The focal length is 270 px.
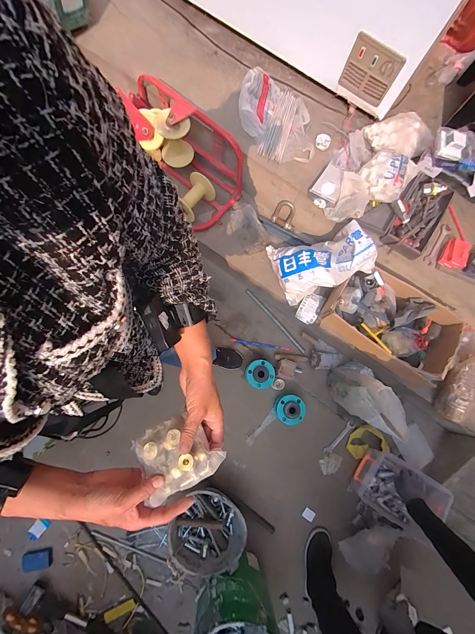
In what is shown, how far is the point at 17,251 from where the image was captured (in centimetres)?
16.1

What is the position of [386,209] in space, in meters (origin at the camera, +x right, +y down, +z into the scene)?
(0.577, -0.416, 1.048)

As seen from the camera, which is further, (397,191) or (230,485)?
(230,485)

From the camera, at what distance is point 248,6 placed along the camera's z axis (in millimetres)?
1158

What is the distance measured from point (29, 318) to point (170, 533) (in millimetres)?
1252

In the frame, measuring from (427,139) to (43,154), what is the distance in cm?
147.2

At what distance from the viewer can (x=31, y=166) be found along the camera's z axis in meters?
0.137

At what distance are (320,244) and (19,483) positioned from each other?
1180 millimetres

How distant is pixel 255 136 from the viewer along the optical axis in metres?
1.131

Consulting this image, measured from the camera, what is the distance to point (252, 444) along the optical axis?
4.108 feet

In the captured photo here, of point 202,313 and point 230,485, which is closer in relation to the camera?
point 202,313

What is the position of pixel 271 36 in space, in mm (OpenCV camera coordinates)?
(149, -1240, 1196)

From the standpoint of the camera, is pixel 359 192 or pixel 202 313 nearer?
pixel 202 313

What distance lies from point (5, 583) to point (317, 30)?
265.5 cm

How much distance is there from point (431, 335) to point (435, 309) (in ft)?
0.485

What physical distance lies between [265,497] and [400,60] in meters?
1.779

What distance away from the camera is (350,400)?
1.094 m

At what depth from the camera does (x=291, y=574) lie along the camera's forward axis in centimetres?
121.9

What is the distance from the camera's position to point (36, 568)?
1093 millimetres

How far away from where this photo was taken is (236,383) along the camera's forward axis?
1.280 meters

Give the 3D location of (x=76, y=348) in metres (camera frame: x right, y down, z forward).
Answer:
(-0.118, 0.023, 0.198)
